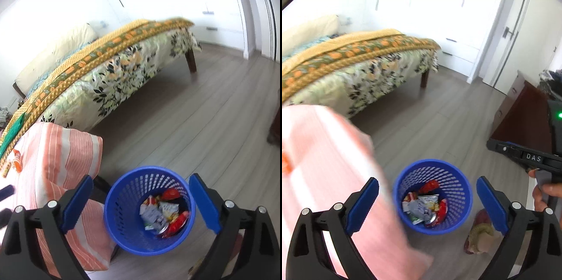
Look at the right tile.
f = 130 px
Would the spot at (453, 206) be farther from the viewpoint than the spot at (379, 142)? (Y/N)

N

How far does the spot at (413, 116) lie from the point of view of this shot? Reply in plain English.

The spot at (413, 116) sits 0.962 metres from the camera.

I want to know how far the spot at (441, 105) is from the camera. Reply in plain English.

Relative to the camera, the spot at (441, 105) sits at a depth of 1.118 metres.

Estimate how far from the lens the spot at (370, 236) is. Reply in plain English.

The distance between the camera and the spot at (370, 236) comes out to 0.107 metres.

